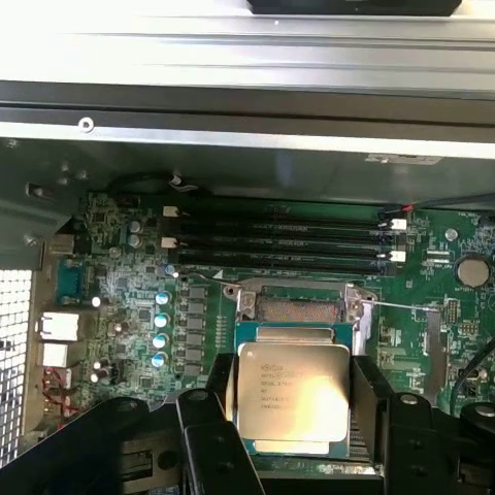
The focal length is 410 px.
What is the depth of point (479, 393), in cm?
27.3
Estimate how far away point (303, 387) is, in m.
0.139
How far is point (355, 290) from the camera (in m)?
0.276
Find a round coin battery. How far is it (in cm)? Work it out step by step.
Position in the image: (474, 270)
Endpoints: (455, 270), (491, 270)
Apparent size = 491 - 455 = 36 px
Actual size ≈ 2.4 cm
Depth = focal length · actual size / apparent size = 410 · 2.4 / 36 = 27.3 cm
